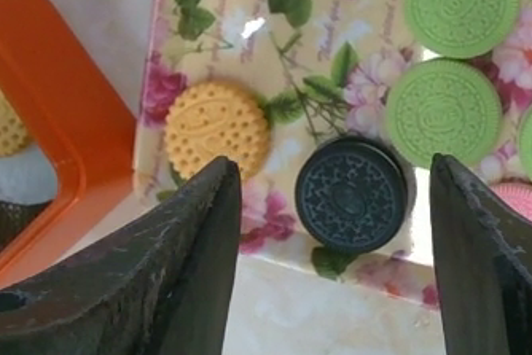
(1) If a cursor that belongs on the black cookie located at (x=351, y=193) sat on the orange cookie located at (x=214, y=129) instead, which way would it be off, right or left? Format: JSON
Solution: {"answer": "left"}
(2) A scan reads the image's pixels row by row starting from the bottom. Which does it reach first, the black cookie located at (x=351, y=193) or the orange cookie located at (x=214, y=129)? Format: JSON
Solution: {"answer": "the black cookie"}
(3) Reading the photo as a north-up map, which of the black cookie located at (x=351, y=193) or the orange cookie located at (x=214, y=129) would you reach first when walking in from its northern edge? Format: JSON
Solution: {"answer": "the orange cookie"}
